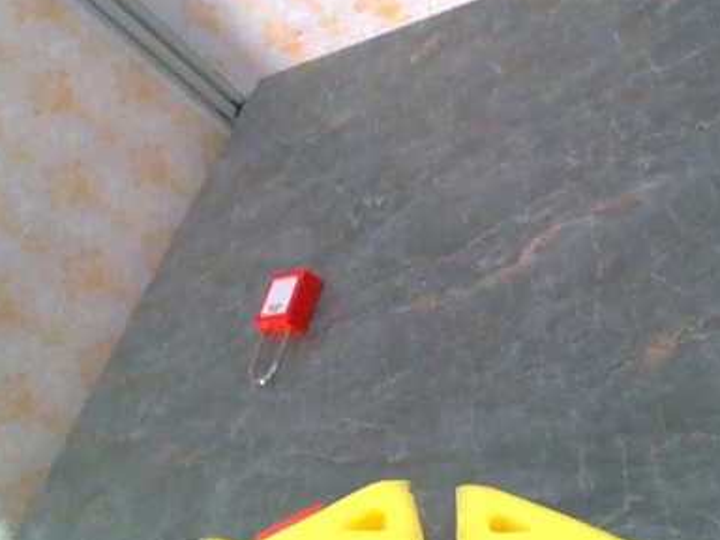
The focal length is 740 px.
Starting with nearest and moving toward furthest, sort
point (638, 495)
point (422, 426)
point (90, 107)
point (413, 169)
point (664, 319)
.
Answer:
point (638, 495) < point (664, 319) < point (422, 426) < point (413, 169) < point (90, 107)

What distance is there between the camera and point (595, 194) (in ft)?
1.38

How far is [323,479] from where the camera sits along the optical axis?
0.45 metres

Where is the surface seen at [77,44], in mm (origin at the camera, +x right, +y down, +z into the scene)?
(-295, -239, 801)

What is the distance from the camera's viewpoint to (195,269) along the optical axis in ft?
2.31

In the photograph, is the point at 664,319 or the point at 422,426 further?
the point at 422,426

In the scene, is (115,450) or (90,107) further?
(90,107)

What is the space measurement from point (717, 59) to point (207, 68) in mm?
613

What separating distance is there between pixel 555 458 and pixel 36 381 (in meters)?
0.57

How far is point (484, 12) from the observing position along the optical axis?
0.61 m

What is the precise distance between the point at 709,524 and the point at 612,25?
34.6 centimetres

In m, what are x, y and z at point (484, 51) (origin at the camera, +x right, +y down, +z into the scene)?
(0.101, -0.177, 0.582)

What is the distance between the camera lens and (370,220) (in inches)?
22.05

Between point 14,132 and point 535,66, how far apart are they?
518 millimetres

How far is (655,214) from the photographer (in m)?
0.38

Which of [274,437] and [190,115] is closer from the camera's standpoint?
[274,437]

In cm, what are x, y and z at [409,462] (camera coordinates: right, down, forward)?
(2.8, 10.6, 40.9)

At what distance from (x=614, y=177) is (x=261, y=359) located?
28.7cm

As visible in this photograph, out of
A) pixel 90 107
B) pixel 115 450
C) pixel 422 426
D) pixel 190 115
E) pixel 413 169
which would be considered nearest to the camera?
pixel 422 426

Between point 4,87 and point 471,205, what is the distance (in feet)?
1.68

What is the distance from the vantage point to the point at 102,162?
81.3 centimetres

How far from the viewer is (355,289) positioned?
0.53 metres

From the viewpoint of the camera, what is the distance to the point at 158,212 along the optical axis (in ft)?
2.80
